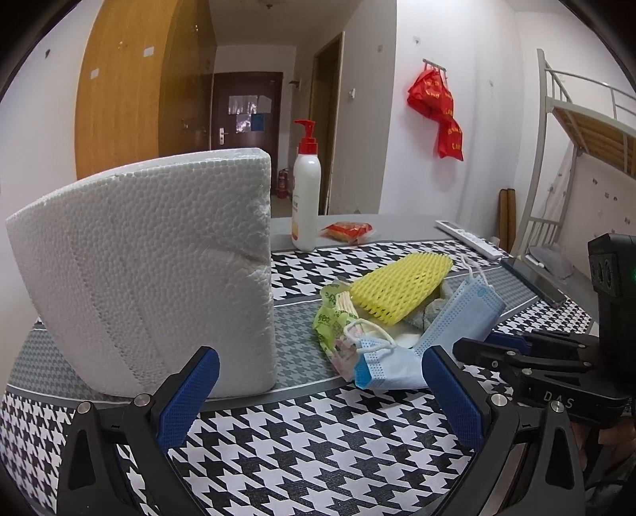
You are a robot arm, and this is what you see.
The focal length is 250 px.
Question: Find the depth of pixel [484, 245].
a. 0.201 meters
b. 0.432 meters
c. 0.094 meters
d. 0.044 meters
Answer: b. 0.432 meters

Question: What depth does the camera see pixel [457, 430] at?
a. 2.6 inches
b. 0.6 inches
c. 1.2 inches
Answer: a. 2.6 inches

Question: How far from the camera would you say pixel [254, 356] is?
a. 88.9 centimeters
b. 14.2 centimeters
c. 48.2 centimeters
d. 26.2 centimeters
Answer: b. 14.2 centimeters

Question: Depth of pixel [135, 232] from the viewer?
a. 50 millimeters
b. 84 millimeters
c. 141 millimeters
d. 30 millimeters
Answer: b. 84 millimeters

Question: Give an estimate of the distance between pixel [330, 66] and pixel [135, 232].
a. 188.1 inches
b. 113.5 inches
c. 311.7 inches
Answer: b. 113.5 inches

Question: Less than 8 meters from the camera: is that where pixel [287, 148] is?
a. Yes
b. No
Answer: a. Yes

